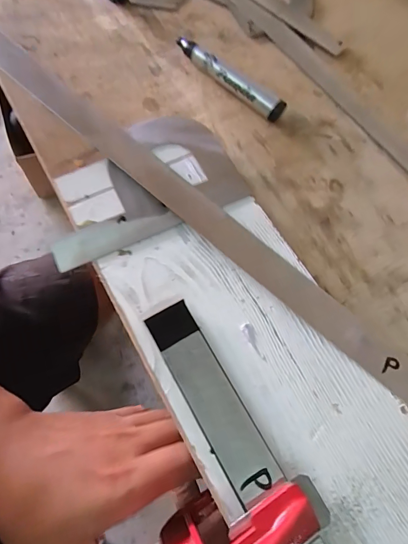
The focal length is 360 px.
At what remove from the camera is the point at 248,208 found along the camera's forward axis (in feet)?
0.850

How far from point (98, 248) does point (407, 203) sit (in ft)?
0.803

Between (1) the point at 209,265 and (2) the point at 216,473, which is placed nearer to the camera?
(2) the point at 216,473

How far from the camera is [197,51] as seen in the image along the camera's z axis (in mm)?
302

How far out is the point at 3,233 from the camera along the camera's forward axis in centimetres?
100.0

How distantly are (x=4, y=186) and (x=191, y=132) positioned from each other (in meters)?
1.010

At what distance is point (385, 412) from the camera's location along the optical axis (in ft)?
0.754

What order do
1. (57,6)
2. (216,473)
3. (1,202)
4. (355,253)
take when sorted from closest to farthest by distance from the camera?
(216,473), (355,253), (57,6), (1,202)

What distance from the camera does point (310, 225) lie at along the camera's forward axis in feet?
0.934

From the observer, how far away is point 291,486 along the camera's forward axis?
0.199m

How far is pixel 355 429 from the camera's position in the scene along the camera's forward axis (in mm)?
224

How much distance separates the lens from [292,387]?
22.7cm

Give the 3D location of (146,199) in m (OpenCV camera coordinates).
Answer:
(-0.042, -0.053, 0.247)

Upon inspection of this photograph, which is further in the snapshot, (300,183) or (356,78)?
(356,78)

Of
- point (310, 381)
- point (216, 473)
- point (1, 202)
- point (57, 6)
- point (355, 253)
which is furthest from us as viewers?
point (1, 202)

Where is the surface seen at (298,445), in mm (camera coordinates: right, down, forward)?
(51, 95, 216)

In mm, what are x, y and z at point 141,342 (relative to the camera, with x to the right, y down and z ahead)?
(-40, 42, 223)

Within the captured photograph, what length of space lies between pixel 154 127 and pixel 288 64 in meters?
0.157

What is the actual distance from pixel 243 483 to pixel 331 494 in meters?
0.050

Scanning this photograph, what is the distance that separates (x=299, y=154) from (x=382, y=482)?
23.0cm

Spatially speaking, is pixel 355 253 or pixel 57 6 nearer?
pixel 355 253

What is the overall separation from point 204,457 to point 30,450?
11.4 cm

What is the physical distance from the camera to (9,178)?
3.437 ft
